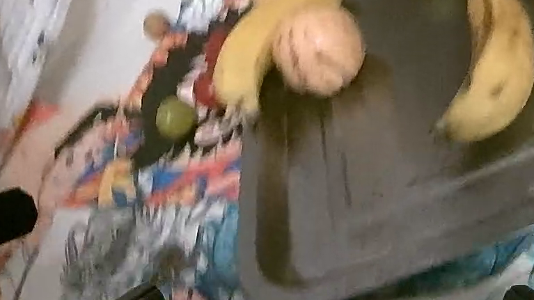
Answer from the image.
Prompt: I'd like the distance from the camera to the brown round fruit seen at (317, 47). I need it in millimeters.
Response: 273

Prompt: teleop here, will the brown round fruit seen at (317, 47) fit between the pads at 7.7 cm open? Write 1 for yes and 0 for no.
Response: 1

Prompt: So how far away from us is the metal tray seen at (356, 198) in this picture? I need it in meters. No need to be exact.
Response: 0.24

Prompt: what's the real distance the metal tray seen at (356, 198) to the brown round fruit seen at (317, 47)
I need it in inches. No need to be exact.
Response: 3

